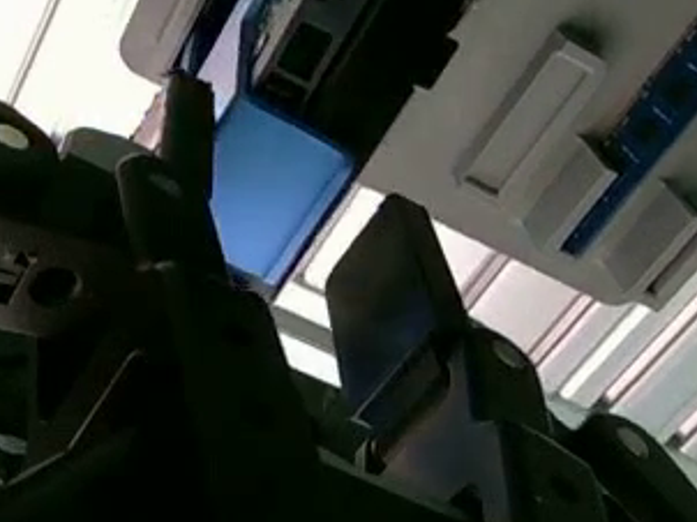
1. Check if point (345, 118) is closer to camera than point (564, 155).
yes
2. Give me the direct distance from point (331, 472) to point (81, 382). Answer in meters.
0.03 metres
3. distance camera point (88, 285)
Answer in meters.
0.10 metres
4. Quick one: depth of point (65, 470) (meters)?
0.07 metres
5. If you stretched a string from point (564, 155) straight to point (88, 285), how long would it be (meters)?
0.23 metres
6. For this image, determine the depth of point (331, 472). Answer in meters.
0.09 metres
